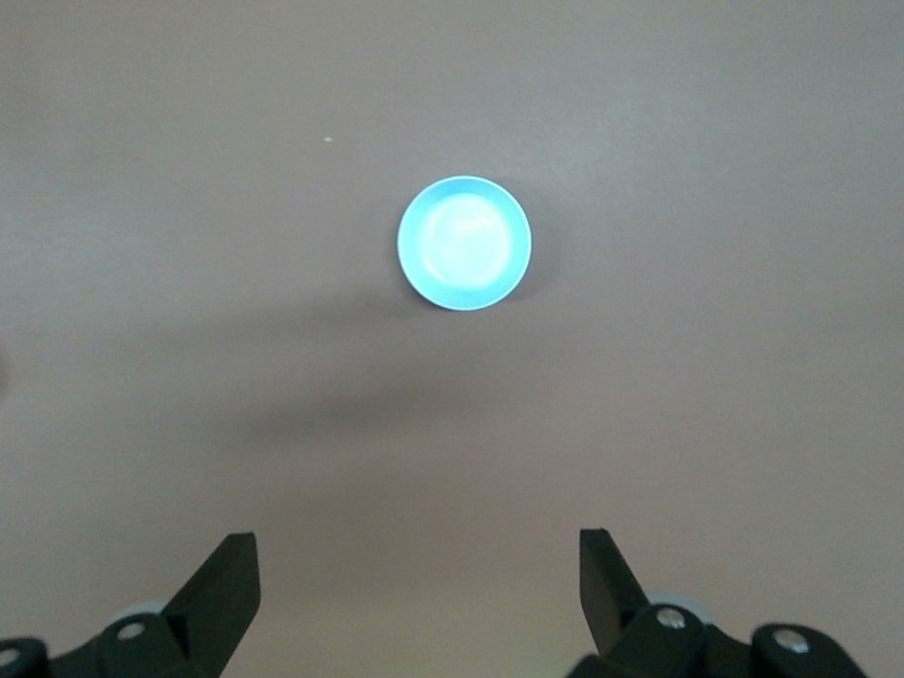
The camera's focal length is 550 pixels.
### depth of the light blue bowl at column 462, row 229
52.6 cm

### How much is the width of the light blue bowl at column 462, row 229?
12.5 cm

